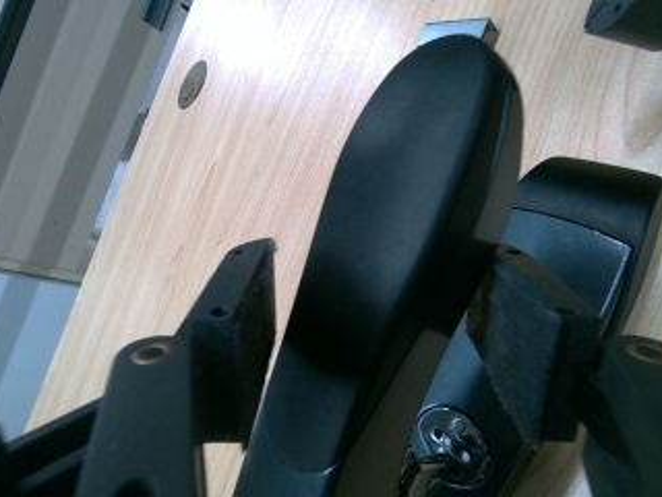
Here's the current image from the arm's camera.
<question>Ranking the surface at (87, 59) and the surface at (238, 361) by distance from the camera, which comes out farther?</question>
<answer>That would be the surface at (87, 59).</answer>
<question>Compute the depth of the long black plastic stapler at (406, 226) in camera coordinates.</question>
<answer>Looks like 8.3 centimetres.</answer>
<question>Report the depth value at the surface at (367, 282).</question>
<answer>The camera is 8.8 centimetres from the surface at (367, 282).</answer>
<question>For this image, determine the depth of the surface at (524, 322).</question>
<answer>Around 7.8 centimetres.</answer>
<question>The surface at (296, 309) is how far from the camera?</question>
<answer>It's 8.4 centimetres away.</answer>
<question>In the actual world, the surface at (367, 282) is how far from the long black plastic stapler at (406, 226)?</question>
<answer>Straight line: 1.4 centimetres.</answer>
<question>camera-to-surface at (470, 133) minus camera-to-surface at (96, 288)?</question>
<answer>My estimate is -37.7 centimetres.</answer>
